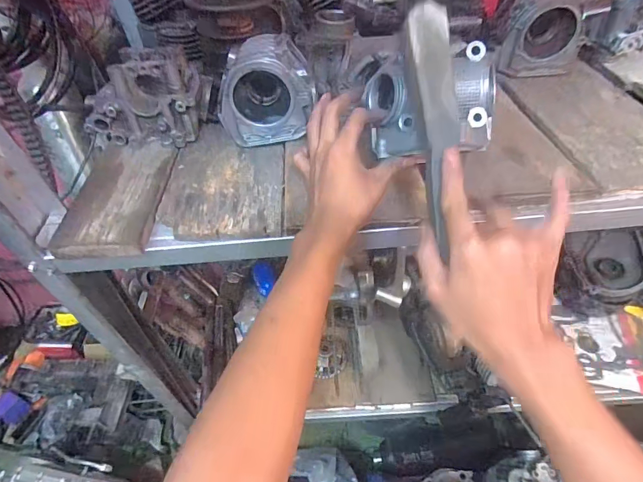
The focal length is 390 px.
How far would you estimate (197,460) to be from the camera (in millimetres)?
264

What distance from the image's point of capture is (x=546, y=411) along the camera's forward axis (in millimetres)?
278

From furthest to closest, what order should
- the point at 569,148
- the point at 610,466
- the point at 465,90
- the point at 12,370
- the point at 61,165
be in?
1. the point at 12,370
2. the point at 61,165
3. the point at 569,148
4. the point at 465,90
5. the point at 610,466

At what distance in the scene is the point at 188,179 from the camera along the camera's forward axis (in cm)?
49.8

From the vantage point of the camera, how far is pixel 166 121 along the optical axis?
0.526m

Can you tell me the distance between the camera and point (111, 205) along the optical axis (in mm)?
456

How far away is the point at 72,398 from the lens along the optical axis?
4.111 ft

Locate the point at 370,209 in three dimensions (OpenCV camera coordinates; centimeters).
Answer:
(4.8, -3.1, 39.6)

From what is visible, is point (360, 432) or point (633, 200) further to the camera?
point (360, 432)

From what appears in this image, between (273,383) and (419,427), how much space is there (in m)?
1.042

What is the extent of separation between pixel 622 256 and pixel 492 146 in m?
0.597

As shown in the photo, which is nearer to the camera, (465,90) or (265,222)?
(465,90)

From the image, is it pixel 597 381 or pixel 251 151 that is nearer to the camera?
pixel 251 151

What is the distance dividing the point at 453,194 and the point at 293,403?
0.681 ft

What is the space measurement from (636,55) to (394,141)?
536 mm

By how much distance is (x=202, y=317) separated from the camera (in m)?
1.014

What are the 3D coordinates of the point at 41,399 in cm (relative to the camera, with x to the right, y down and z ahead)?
(-101.4, 57.3, 136.9)

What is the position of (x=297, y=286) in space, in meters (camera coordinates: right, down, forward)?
(-0.021, 0.040, 0.344)

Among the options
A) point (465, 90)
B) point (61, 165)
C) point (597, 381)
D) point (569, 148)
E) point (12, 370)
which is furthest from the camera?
point (12, 370)

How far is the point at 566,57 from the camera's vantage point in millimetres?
642

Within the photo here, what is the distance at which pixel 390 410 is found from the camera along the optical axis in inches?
34.14

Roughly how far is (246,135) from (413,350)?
0.626m

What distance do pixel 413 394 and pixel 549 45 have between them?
2.340 ft
